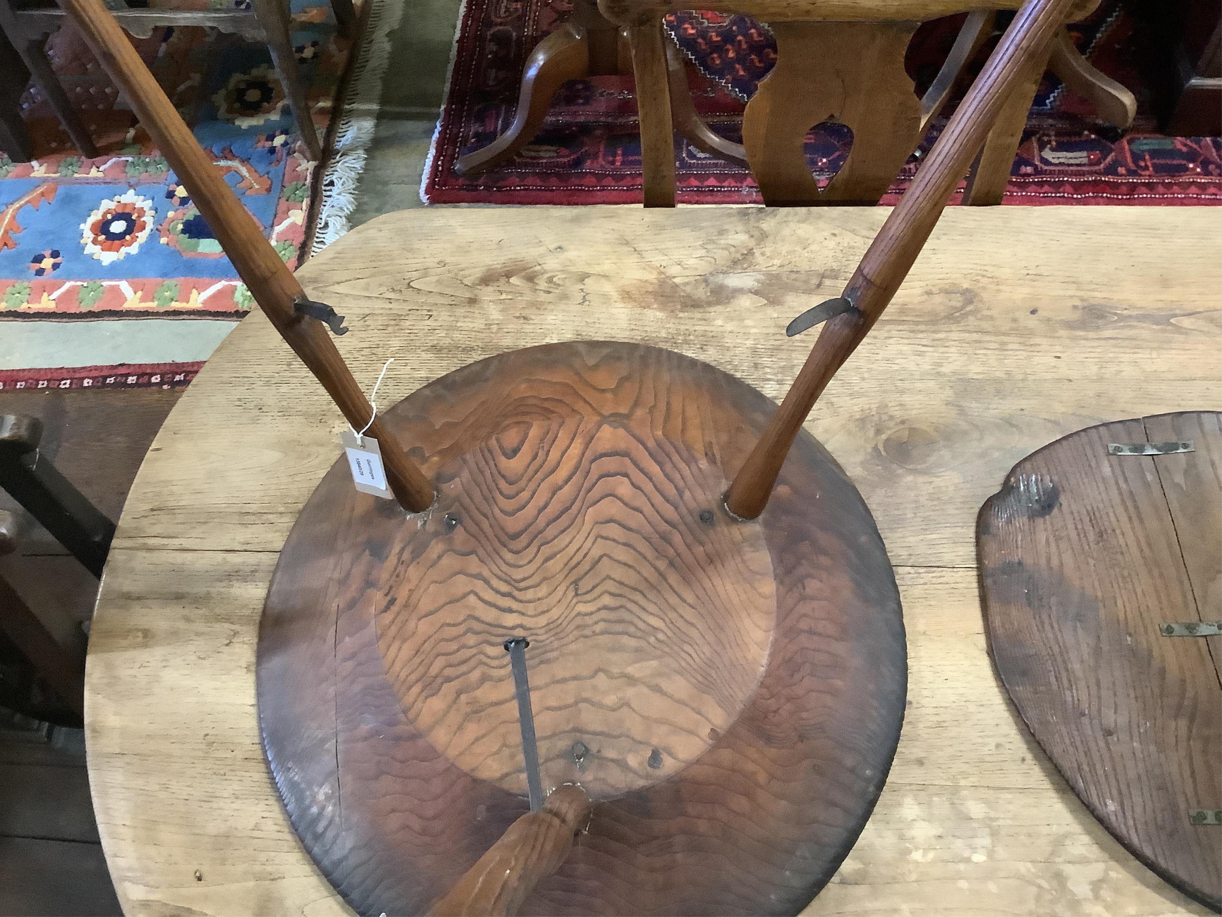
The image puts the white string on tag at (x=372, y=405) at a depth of 0.904 metres.
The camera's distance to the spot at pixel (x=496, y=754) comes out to 0.911 metres.
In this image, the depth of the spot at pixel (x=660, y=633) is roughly 0.957 metres.
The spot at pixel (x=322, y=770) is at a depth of 0.930 metres.
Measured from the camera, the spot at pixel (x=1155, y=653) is 0.981 metres away.
